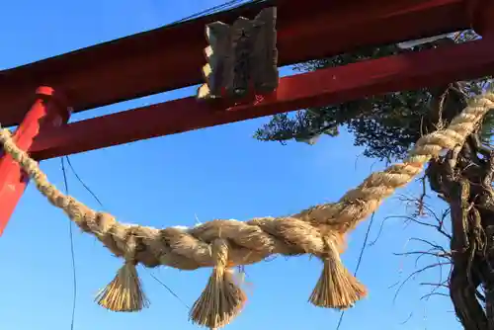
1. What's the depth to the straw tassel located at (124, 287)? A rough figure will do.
4.4 m
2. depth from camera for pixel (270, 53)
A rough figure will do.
5.2 m
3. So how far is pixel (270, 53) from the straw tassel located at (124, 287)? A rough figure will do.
1.8 m
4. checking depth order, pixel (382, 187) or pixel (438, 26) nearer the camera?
pixel (382, 187)
